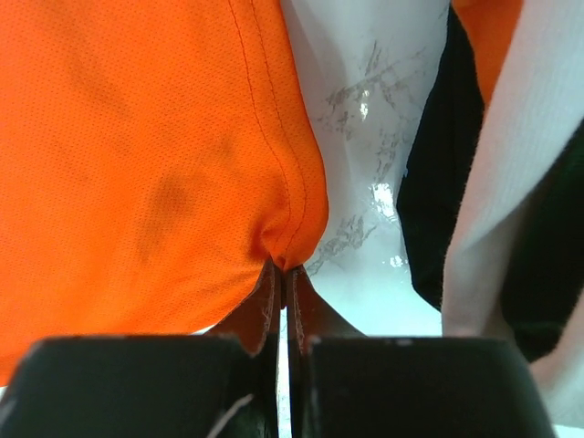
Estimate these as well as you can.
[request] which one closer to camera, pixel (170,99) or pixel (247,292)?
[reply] pixel (170,99)
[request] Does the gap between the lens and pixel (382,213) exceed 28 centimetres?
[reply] no
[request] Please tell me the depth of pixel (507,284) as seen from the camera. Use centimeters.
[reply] about 7.0 centimetres
